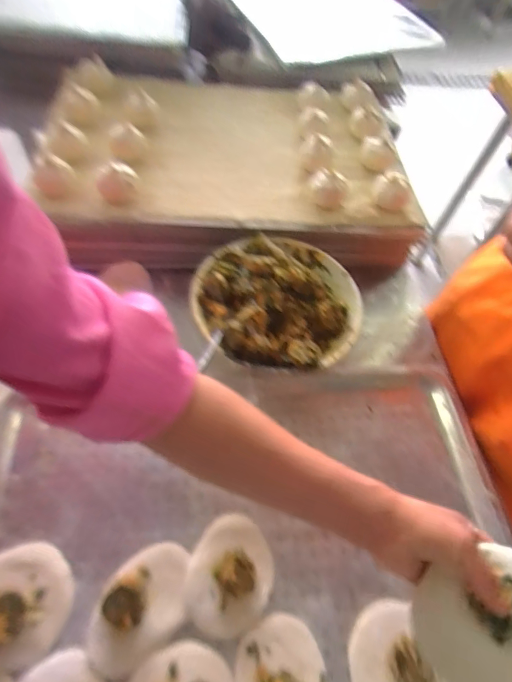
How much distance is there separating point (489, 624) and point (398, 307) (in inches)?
16.55

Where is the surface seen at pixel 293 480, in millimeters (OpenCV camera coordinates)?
(27, 104, 284)

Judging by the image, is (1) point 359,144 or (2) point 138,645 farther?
(1) point 359,144

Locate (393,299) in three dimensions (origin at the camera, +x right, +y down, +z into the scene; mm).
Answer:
(215, -65, 603)

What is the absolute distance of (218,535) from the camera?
1.326 feet

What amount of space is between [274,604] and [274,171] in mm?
577

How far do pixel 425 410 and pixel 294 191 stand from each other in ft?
1.184

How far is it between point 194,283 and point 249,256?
78mm

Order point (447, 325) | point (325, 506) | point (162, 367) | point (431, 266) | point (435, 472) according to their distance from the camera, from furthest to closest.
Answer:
point (431, 266) > point (447, 325) > point (435, 472) > point (325, 506) > point (162, 367)

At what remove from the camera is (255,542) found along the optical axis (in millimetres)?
401

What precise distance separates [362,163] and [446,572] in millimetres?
583

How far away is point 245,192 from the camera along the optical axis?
0.577 m

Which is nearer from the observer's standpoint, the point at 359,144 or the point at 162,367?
the point at 162,367

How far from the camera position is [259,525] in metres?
0.419

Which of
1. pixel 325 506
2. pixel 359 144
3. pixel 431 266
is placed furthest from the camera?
pixel 431 266

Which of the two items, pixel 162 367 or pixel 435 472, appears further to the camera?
pixel 435 472

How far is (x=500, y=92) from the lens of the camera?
119.0cm

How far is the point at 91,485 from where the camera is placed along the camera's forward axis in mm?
426

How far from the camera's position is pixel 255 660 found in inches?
13.94

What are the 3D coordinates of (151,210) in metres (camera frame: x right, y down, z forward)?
(-0.147, -0.184, 0.540)

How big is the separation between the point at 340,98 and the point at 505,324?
1.645ft

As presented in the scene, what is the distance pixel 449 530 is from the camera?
27.1 centimetres

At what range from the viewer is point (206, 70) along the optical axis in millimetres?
767
